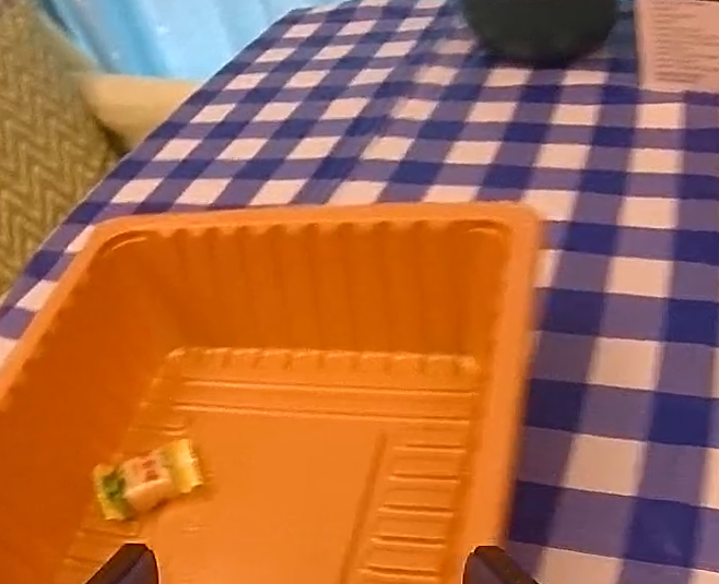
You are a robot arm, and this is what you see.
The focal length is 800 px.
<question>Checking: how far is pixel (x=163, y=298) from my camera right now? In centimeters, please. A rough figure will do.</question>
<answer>40</answer>
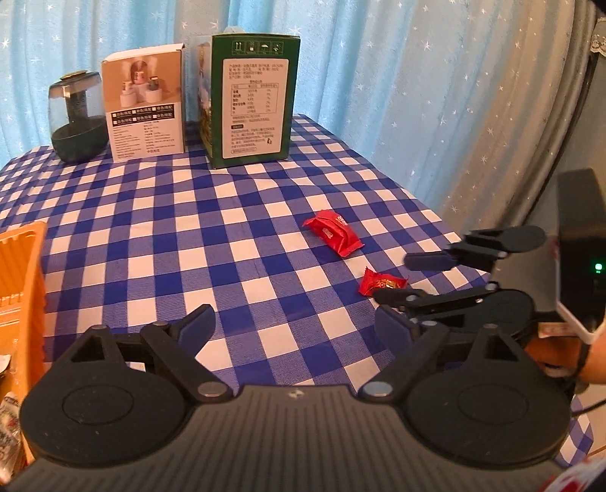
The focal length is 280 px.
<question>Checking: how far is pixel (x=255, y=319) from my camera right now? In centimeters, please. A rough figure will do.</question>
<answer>24</answer>
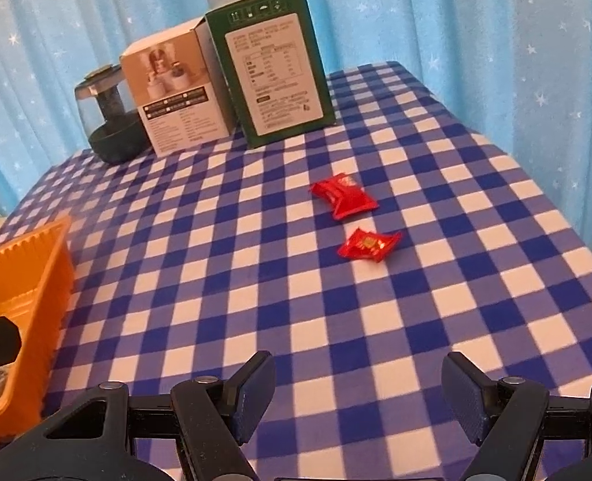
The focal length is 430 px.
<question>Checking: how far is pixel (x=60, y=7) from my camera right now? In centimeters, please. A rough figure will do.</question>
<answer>85</answer>
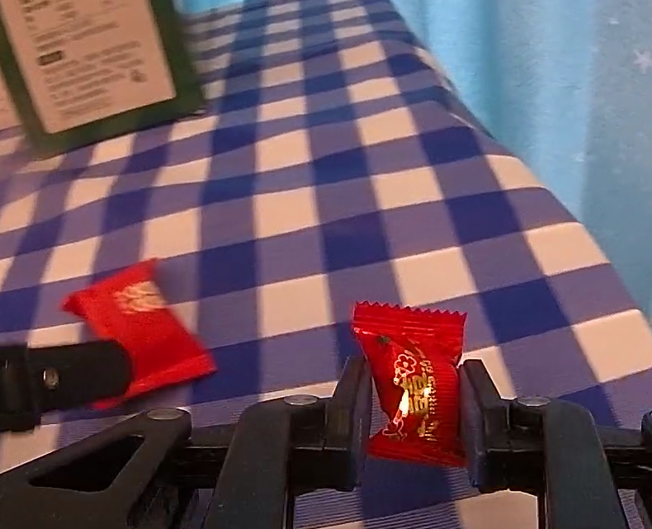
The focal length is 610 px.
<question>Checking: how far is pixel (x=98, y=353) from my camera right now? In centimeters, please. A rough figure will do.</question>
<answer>20</answer>
